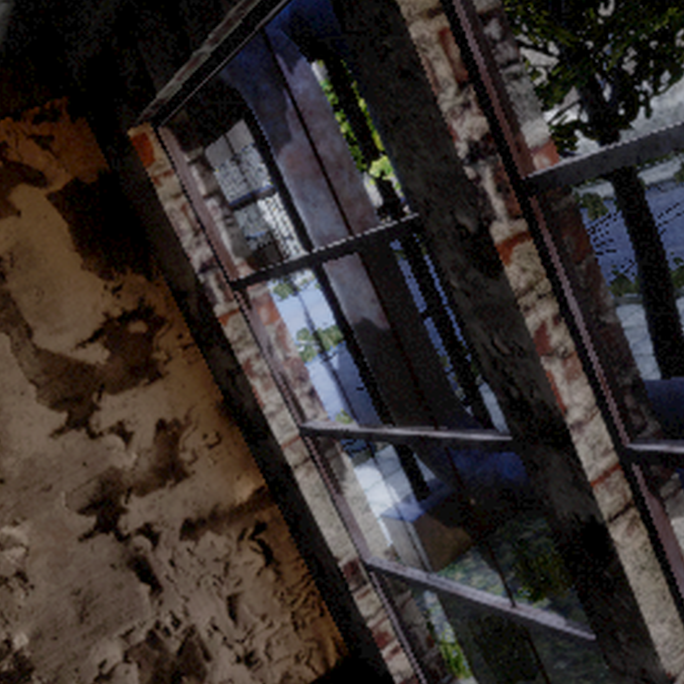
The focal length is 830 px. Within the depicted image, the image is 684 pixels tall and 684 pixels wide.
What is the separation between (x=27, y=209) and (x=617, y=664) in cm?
315

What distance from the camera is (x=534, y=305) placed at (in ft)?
7.25

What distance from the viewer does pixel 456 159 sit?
2135 millimetres

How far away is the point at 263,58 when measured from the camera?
6.71 m

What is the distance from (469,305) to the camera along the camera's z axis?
7.70ft

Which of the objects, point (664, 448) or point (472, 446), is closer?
point (664, 448)

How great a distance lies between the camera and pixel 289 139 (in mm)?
6754

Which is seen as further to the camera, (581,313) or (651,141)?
(581,313)

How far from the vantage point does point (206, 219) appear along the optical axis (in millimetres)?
3839

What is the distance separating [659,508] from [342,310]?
561 centimetres

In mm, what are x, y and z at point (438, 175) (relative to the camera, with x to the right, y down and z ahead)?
(238, -418, 2212)

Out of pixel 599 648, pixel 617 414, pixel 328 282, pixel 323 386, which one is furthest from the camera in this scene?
pixel 323 386

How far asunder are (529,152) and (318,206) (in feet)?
15.6

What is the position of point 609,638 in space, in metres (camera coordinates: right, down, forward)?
(0.80, 0.91, 2.52)

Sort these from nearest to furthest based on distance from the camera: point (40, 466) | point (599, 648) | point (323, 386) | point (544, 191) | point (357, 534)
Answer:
point (544, 191)
point (599, 648)
point (40, 466)
point (357, 534)
point (323, 386)

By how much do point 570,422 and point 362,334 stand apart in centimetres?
488

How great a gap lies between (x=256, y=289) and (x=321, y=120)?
3166 millimetres

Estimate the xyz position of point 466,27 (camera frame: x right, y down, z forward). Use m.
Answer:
(0.29, -0.74, 2.11)

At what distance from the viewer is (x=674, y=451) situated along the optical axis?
2.15m

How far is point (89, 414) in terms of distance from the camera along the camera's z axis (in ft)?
13.0

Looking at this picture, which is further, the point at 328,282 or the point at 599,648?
the point at 328,282

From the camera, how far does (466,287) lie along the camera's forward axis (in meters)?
2.32

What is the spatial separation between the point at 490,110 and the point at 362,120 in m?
6.11
